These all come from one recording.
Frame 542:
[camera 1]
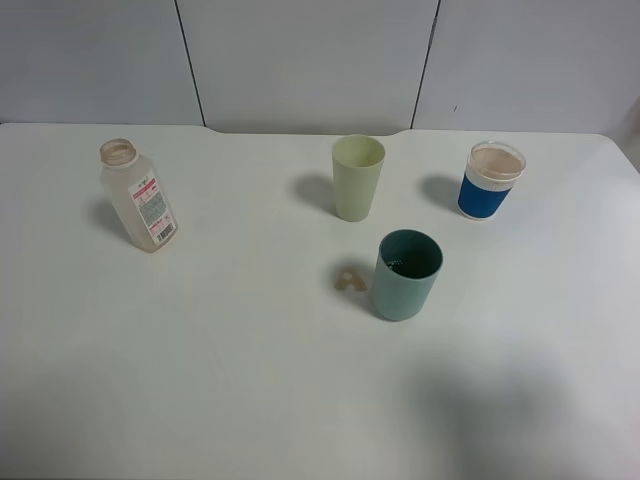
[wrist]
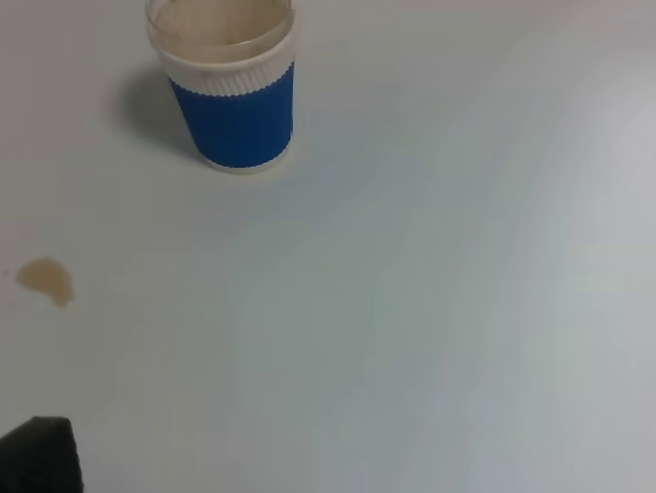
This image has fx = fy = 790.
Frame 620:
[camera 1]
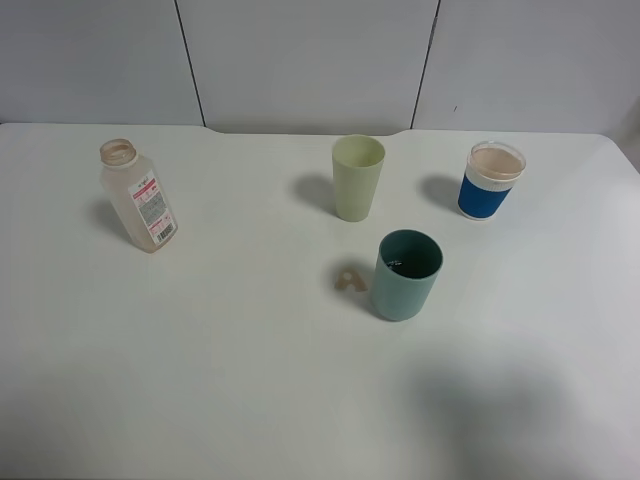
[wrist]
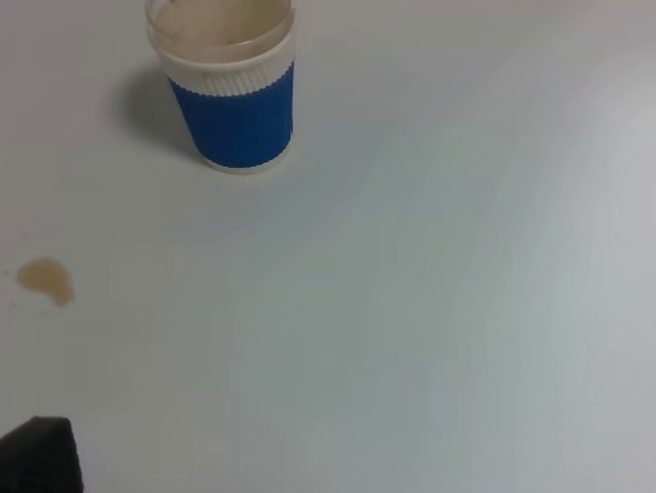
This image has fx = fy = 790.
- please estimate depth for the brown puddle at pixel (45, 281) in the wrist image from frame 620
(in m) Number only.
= 0.410
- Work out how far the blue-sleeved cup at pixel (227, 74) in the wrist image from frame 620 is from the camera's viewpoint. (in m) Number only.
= 0.397
